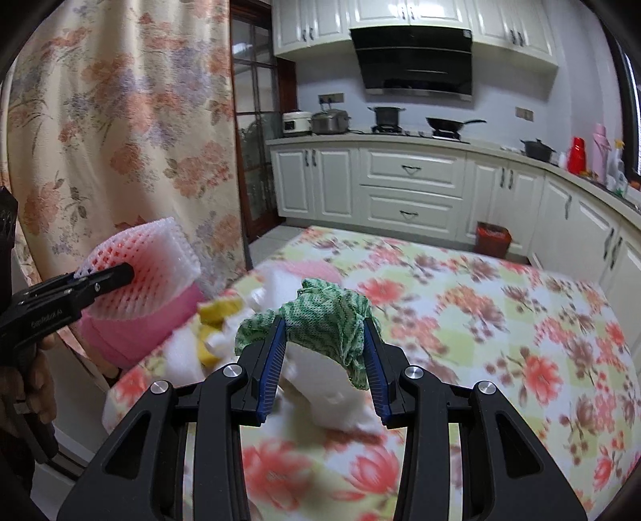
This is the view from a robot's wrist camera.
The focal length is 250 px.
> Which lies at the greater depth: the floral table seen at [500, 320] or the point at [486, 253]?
The point at [486, 253].
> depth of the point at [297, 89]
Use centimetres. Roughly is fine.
Approximately 199 cm.
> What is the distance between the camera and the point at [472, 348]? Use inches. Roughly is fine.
Approximately 11 in.
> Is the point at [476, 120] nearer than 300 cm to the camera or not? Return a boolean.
True
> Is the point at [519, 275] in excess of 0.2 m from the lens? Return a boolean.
True
